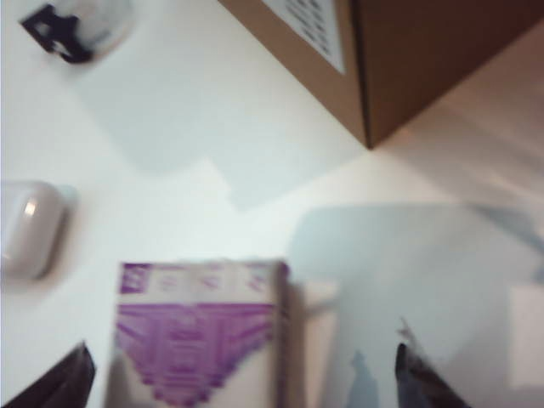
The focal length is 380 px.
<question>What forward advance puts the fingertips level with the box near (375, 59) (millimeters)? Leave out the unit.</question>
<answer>52</answer>
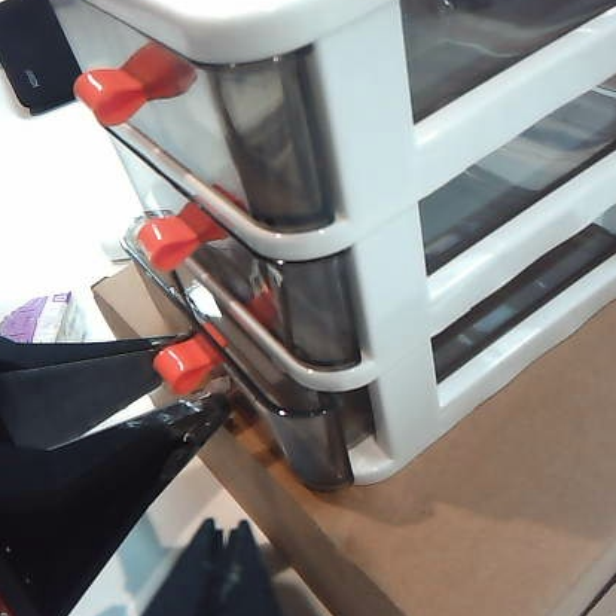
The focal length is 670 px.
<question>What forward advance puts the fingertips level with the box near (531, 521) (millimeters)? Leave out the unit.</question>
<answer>73</answer>
